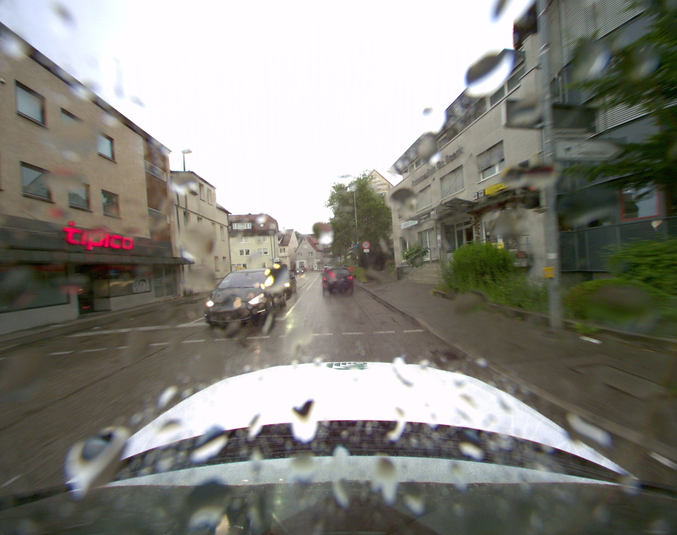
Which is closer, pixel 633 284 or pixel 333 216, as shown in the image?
pixel 633 284

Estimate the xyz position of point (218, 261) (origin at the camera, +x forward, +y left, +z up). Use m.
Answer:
(23.19, 11.40, 0.39)

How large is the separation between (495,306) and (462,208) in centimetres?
900

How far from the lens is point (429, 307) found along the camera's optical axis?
7930 mm

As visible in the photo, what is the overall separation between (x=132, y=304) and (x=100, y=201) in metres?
4.97

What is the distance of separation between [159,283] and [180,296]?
1898 mm

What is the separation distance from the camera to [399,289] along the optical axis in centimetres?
1292

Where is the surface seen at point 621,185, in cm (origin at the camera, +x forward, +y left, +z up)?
(587, -644, 185)

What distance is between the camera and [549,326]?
4791mm

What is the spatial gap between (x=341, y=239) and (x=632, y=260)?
2814 cm

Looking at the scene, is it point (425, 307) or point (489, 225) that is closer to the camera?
point (425, 307)

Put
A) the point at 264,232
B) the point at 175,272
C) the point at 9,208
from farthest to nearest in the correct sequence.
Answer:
1. the point at 264,232
2. the point at 175,272
3. the point at 9,208

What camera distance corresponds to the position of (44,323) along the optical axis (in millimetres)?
8705

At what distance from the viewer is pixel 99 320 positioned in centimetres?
958

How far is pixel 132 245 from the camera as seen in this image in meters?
11.5

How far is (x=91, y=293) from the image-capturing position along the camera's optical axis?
1136 centimetres

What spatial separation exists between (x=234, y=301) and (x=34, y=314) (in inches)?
299

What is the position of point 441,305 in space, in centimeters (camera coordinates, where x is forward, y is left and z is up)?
(799, -308, -124)

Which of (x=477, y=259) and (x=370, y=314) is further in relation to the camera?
(x=477, y=259)

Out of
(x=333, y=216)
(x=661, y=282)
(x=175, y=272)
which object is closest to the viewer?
(x=661, y=282)

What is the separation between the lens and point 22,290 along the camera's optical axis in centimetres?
818

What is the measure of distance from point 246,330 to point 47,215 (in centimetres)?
914

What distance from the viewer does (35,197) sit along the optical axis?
29.1 ft
